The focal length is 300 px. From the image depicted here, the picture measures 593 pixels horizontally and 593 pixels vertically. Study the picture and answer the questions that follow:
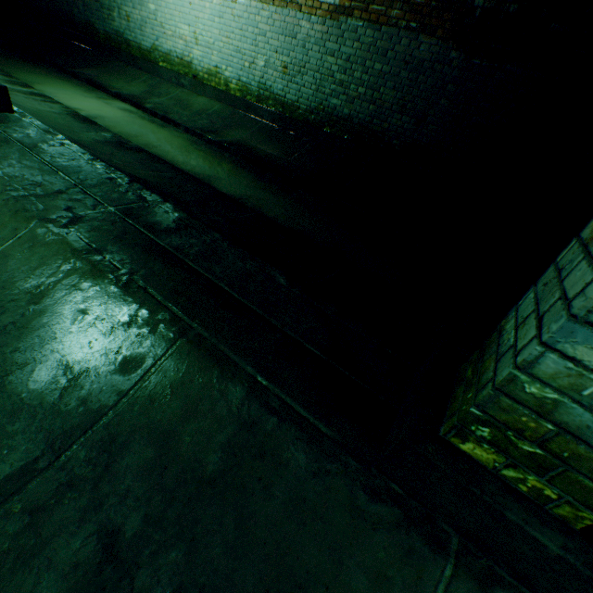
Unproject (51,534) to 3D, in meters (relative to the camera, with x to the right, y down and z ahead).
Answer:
(-0.80, 0.77, 0.96)

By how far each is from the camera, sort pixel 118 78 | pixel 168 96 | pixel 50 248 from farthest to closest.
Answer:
pixel 118 78 > pixel 168 96 > pixel 50 248

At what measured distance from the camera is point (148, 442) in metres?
1.14

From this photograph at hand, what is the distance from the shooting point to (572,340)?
2.25 feet

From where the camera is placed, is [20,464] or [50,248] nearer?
[20,464]

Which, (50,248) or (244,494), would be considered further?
(50,248)

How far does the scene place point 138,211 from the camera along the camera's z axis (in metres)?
2.10

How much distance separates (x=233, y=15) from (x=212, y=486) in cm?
797

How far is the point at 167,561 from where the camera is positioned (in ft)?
3.11

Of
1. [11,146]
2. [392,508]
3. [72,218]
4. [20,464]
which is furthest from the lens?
[11,146]

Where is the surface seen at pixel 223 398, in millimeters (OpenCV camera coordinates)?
(-294, 414, 1198)

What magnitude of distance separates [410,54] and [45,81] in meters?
7.34

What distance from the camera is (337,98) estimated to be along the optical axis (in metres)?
5.43

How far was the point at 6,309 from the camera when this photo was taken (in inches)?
57.4

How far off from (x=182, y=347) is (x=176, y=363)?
0.24 ft

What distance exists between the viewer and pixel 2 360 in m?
1.31

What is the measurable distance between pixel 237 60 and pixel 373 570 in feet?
26.2

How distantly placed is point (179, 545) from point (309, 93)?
6.68 m

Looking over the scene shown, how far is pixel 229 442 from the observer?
1123 mm

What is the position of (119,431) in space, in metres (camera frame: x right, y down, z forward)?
(-0.69, 0.53, 1.16)

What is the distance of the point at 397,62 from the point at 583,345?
5.65 meters

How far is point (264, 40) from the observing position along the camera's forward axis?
575 cm

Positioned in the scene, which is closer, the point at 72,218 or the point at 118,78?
the point at 72,218
